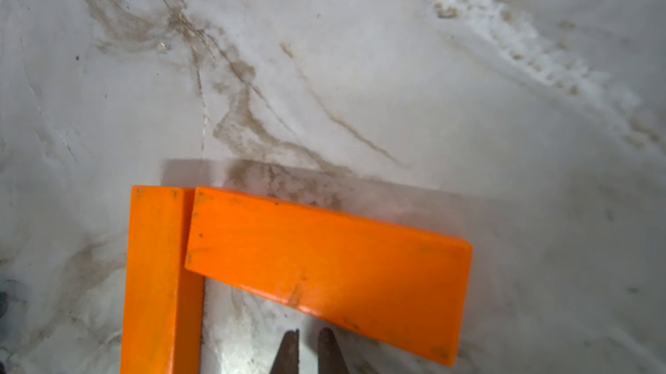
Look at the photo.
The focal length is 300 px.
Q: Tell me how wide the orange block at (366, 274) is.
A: about 0.03 metres
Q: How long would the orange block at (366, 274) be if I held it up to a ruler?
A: about 0.09 metres
